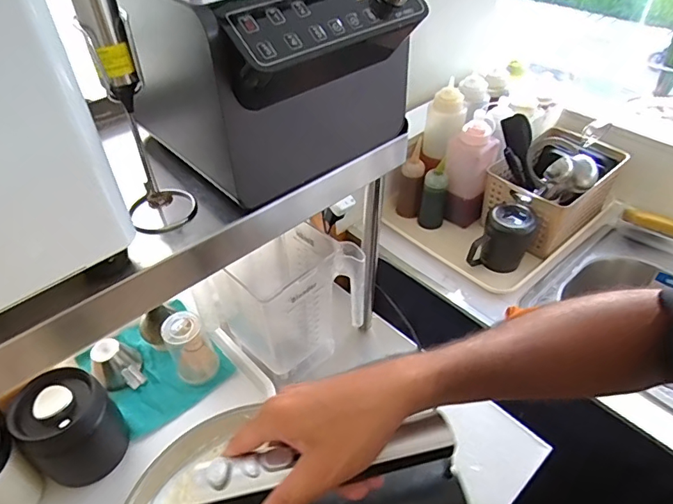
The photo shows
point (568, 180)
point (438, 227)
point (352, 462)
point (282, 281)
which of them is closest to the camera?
point (352, 462)

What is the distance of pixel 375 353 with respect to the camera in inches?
30.85

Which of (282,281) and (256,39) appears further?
(282,281)

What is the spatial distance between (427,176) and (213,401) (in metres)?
0.576

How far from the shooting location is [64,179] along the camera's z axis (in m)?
0.342

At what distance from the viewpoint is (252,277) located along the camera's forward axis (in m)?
0.762

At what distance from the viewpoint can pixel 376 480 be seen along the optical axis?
1.134 ft

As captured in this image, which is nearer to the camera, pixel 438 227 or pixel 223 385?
pixel 223 385

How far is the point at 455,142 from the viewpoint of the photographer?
91.8 cm

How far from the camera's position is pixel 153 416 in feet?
2.240

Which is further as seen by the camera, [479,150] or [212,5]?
[479,150]

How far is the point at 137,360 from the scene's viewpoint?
0.734 metres

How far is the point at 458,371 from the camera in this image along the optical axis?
12.86 inches

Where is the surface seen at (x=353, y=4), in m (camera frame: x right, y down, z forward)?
(0.014, -0.207, 0.407)

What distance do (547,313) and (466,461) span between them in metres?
0.345

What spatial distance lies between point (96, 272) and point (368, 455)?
27.8 centimetres

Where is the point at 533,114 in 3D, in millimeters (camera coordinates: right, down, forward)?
(401, -279, 986)

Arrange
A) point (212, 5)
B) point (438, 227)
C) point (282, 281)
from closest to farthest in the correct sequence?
1. point (212, 5)
2. point (282, 281)
3. point (438, 227)

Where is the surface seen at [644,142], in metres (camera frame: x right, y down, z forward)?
(0.627, -0.223, 0.988)

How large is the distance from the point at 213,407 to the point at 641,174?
3.095 ft

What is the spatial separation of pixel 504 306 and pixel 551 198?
0.763 feet

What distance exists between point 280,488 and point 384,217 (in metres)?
0.753

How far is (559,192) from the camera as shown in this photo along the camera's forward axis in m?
0.915
